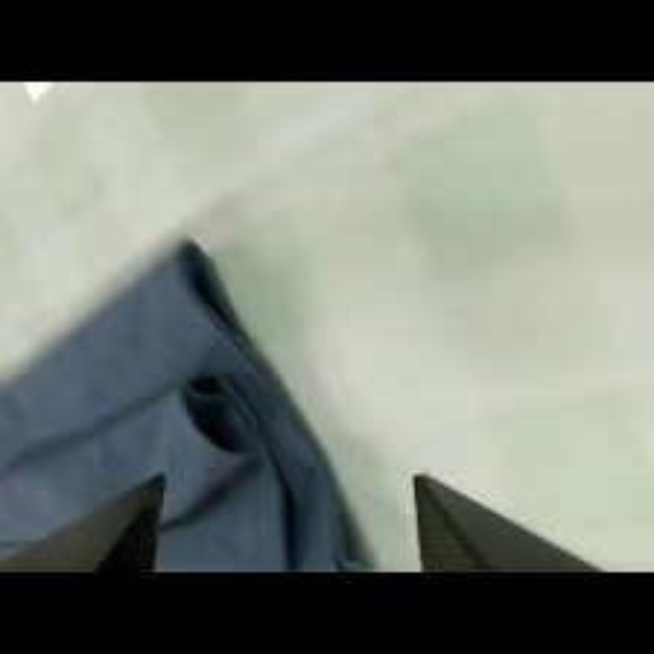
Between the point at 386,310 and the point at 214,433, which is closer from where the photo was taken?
the point at 386,310

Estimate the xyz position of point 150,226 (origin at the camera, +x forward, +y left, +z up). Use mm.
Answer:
(258, 52, 53)

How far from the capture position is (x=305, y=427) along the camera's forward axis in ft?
0.815

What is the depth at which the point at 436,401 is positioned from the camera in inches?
8.13

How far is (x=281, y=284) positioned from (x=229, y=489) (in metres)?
0.103

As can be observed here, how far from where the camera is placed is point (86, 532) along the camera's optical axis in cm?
14.9

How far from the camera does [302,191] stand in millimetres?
209

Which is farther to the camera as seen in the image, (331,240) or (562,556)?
(331,240)

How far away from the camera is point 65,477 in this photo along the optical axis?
1.204ft

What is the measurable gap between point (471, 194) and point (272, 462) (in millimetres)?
132

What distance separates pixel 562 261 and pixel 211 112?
0.397 ft

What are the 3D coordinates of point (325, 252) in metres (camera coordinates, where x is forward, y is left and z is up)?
(0.212, -0.013, 0.035)

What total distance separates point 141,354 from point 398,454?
0.121 meters

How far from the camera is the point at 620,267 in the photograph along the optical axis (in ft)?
0.527

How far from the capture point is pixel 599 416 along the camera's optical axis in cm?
17.6

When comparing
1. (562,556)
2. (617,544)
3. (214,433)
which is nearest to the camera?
(562,556)

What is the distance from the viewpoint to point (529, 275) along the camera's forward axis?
175 millimetres

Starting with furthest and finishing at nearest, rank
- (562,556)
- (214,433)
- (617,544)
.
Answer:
(214,433) > (617,544) > (562,556)

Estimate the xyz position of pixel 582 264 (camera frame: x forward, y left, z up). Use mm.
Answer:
(166, -74, 25)

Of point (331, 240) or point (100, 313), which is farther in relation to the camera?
point (100, 313)

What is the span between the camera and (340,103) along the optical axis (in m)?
0.191

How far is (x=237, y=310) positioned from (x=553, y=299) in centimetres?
11.3

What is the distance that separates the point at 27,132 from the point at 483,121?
199 millimetres
